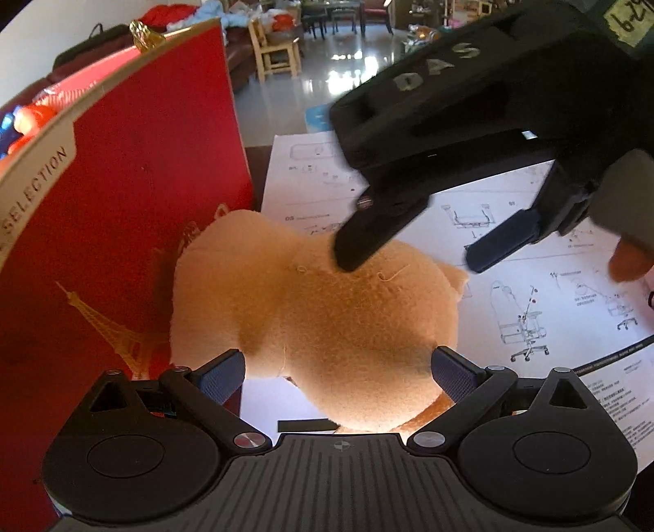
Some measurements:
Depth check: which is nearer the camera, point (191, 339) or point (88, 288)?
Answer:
point (88, 288)
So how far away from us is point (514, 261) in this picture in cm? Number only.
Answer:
28.0
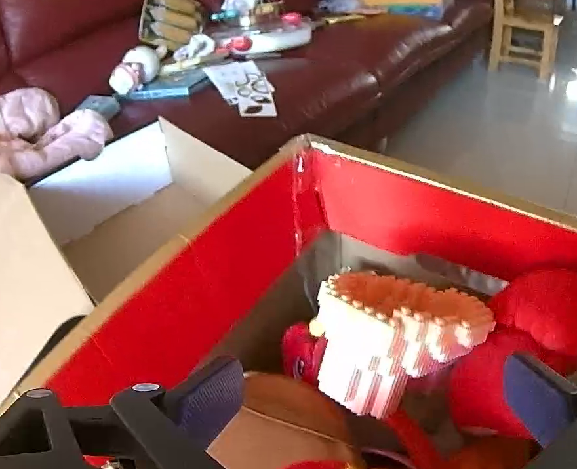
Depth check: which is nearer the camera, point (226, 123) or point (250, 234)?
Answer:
point (250, 234)
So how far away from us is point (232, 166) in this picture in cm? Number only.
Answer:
56.0
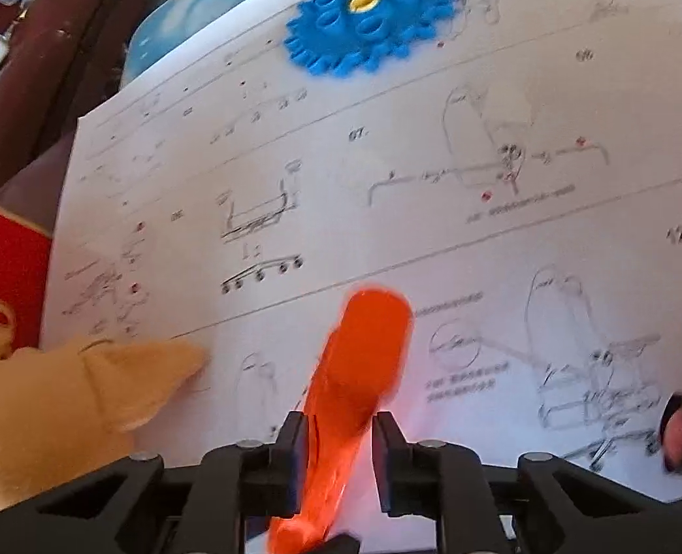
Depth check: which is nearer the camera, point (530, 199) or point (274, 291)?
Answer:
point (530, 199)
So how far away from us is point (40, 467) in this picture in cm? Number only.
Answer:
19.4
